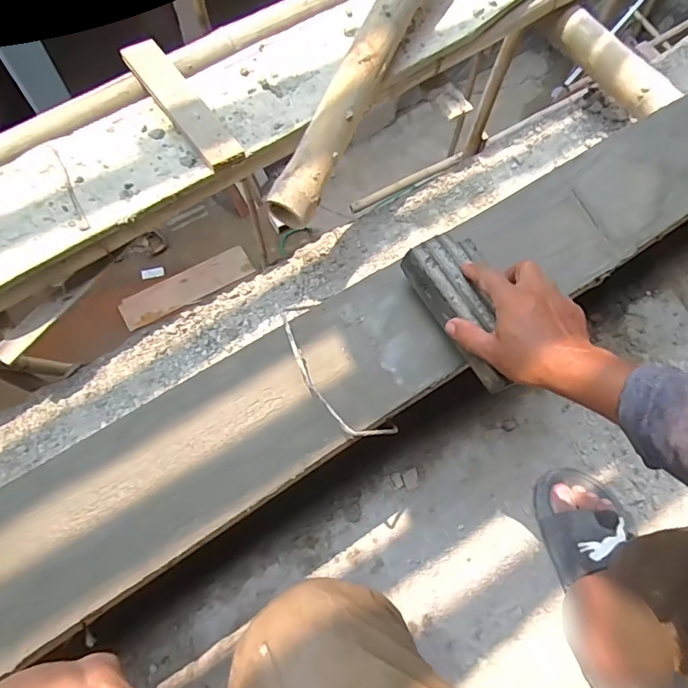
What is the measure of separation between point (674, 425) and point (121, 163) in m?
0.699

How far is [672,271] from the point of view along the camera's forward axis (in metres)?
0.845

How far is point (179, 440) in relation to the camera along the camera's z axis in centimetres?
48.8

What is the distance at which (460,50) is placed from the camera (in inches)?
32.48

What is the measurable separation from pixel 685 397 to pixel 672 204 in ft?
1.313

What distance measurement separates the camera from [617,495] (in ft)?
2.374

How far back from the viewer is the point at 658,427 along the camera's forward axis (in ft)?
1.197

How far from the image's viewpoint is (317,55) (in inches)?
30.35

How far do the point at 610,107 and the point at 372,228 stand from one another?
0.566m

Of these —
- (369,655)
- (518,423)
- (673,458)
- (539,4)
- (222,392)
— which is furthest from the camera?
(539,4)

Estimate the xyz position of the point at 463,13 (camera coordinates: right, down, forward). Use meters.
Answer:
(0.195, -0.542, 0.814)

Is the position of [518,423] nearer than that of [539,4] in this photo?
Yes

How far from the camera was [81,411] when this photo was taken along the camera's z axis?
2.349 ft

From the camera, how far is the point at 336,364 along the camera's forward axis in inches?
20.63

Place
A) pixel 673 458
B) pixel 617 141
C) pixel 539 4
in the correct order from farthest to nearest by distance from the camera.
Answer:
pixel 539 4 > pixel 617 141 > pixel 673 458

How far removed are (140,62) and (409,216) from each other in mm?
471

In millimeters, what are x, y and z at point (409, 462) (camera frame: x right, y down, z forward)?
(93, 168, 706)

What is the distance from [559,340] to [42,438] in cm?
67.8

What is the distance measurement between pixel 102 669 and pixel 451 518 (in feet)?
1.525

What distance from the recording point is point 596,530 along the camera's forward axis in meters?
0.648

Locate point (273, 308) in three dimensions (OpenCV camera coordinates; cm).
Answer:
(-11.1, -5.7, 78.6)

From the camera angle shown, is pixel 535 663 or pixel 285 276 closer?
pixel 535 663

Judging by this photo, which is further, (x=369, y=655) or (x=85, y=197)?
(x=85, y=197)
